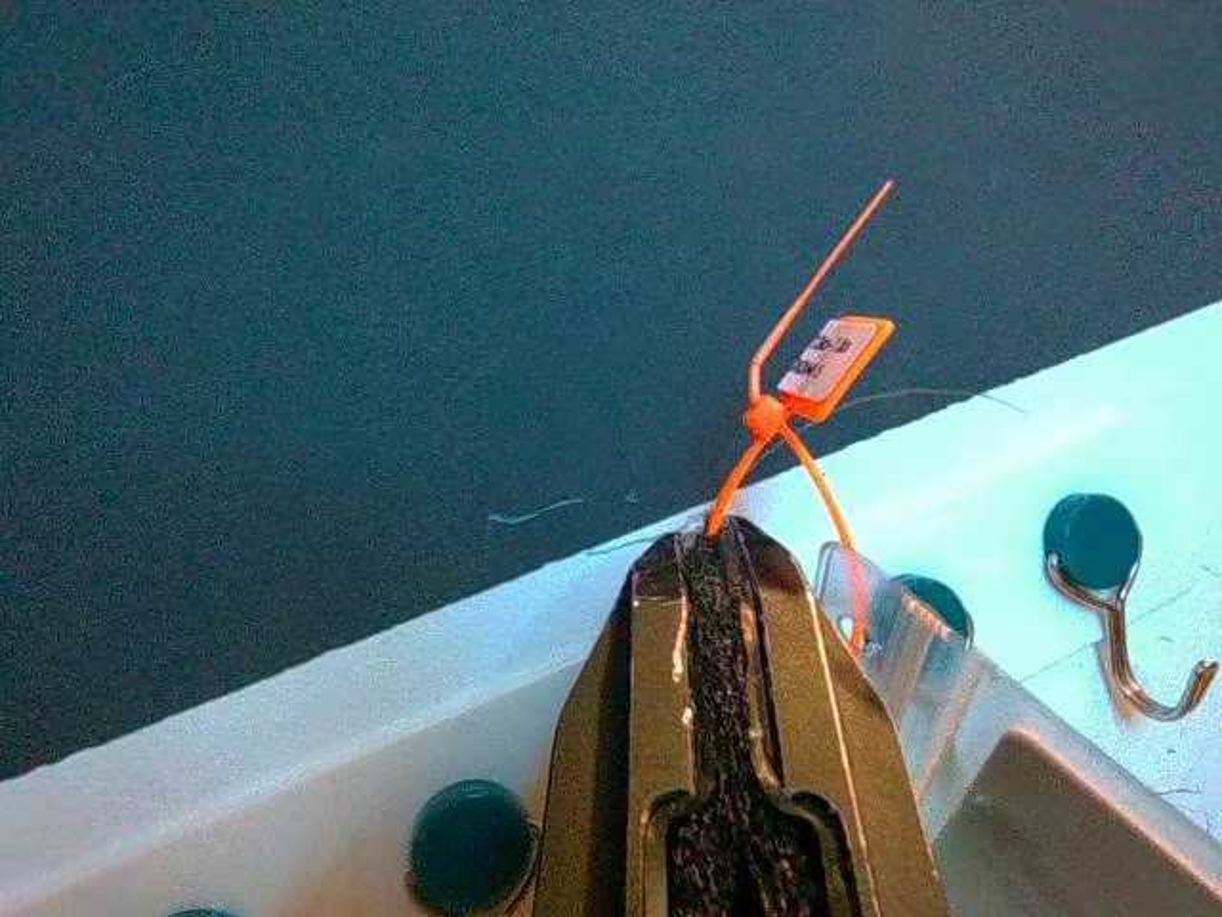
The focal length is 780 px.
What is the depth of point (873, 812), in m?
0.06
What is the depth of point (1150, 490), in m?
0.15
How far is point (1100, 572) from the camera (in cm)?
14.0
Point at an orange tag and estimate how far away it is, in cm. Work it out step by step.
Position in the image: (846, 344)
Edge pixels: (794, 412), (866, 317)
Apparent size = sqrt((866 - 794)**2 + (412 - 317)**2) = 119 px
Physical size ~ 2.0 cm
Distance = focal length * physical size / apparent size = 780 * 2.0 / 119 = 13.1 cm
